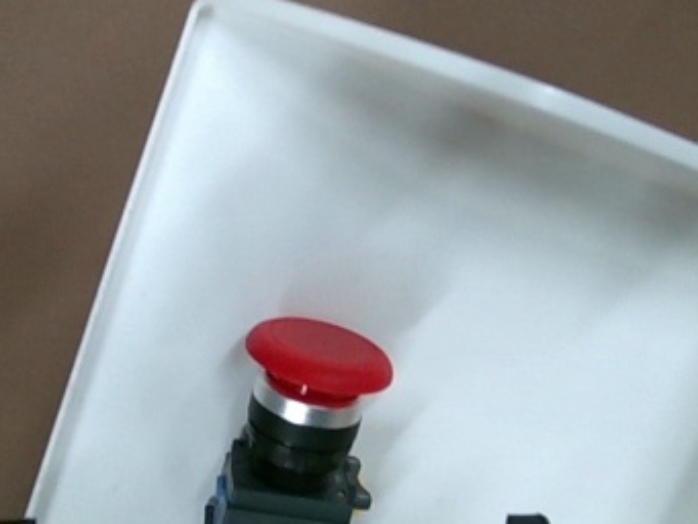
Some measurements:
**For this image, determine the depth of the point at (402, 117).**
21.5 centimetres

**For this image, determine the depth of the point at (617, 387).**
24.6 centimetres

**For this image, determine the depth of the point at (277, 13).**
18.0 centimetres

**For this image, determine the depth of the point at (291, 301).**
22.6 centimetres

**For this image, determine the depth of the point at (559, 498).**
25.4 centimetres

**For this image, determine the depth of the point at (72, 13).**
33.1 centimetres

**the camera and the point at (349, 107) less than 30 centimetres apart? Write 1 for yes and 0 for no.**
1

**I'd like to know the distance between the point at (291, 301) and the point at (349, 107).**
5.7 centimetres

